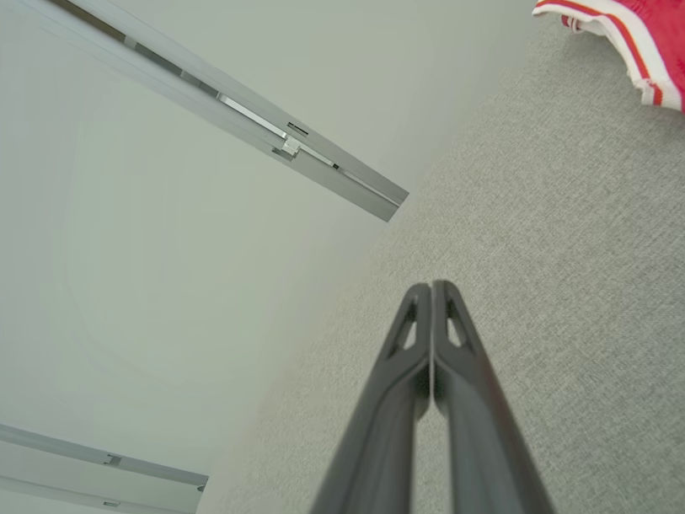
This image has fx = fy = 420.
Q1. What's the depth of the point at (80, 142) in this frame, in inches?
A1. It's about 29.0 in away.

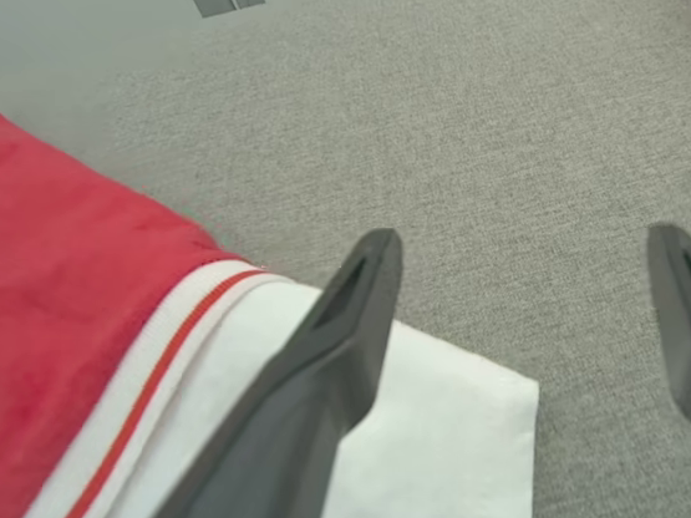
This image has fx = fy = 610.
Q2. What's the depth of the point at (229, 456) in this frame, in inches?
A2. It's about 2.9 in away.

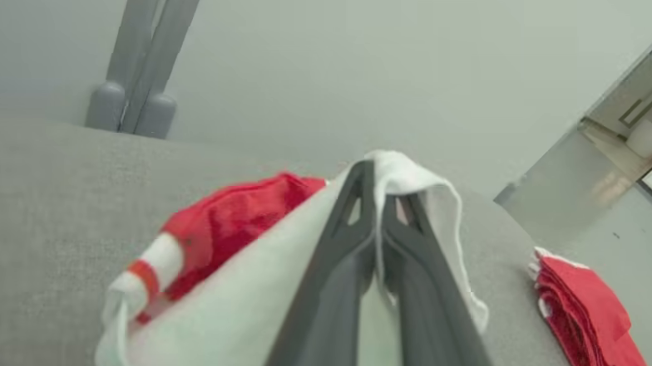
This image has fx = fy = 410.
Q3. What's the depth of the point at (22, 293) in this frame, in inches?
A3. It's about 8.5 in away.

